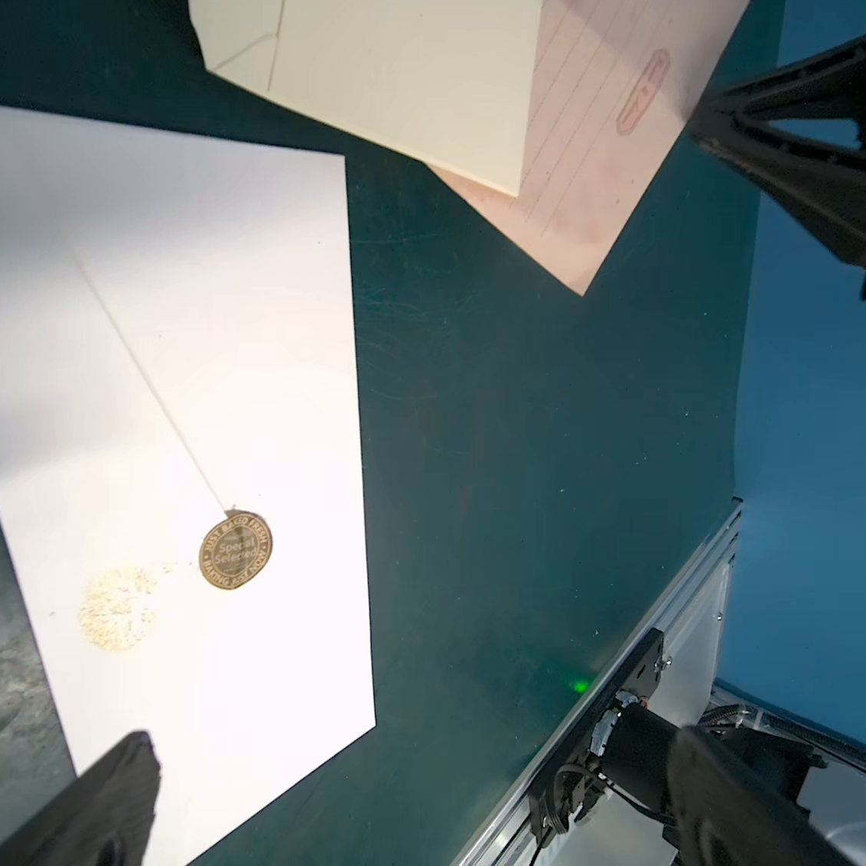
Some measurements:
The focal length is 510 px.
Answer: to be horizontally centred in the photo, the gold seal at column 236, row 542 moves right.
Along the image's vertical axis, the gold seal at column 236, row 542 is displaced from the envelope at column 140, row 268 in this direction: down.
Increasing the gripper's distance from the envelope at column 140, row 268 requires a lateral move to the right.
